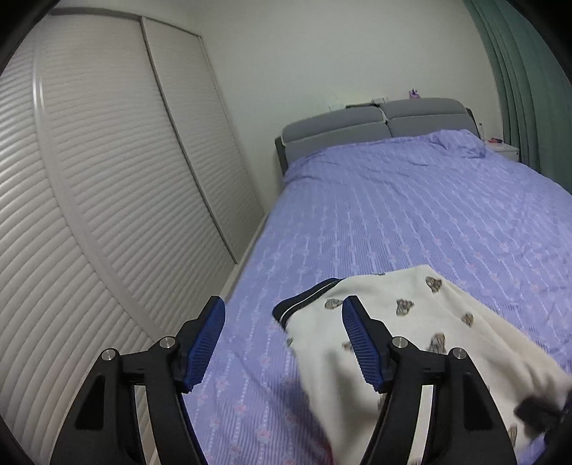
measured depth of the grey headboard at pixel (357, 132):
5.0 ft
nearer of the spot at pixel (328, 136) and the bed at pixel (411, 215):
The bed at pixel (411, 215)
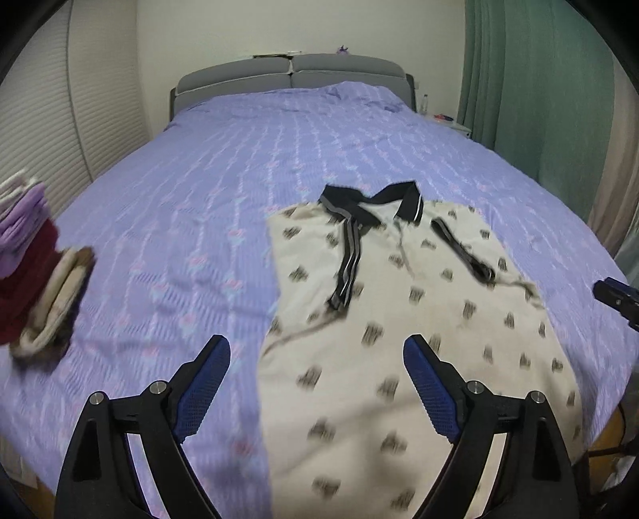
measured depth of the purple bedspread at pixel (199, 199):
1.2 ft
nearer of the cream polo shirt at pixel (399, 320) and the grey headboard at pixel (291, 76):
The cream polo shirt
